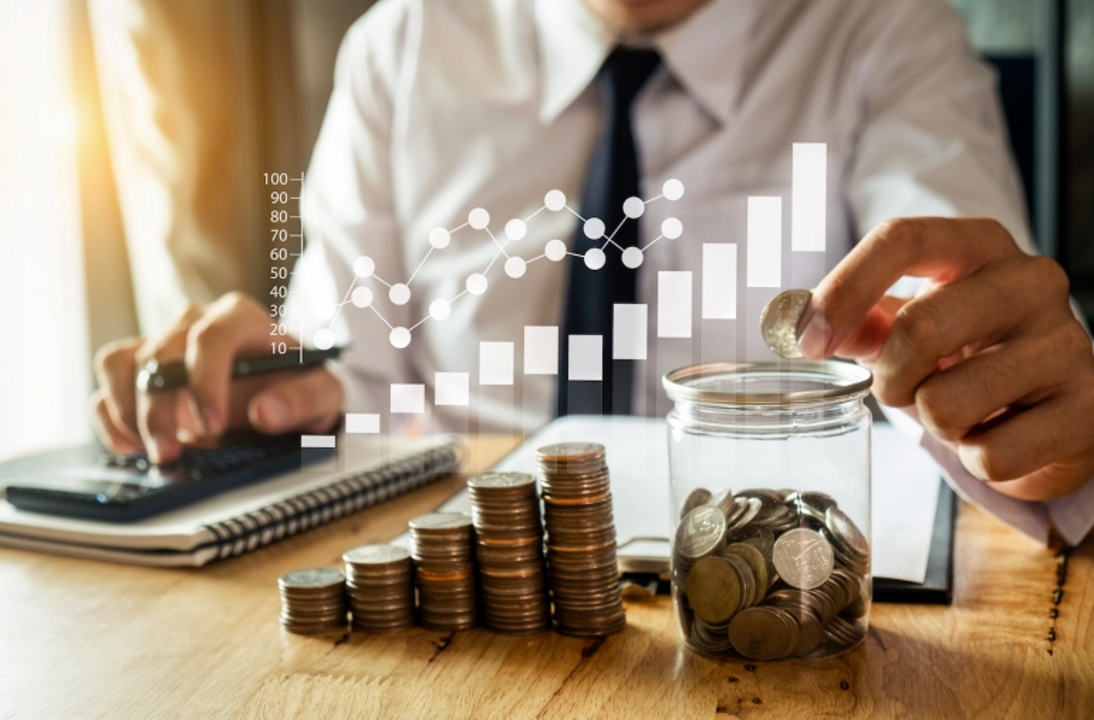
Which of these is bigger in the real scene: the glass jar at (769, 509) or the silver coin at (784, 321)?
the glass jar
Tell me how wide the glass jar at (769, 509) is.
around 7 cm
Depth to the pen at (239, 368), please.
around 74 cm
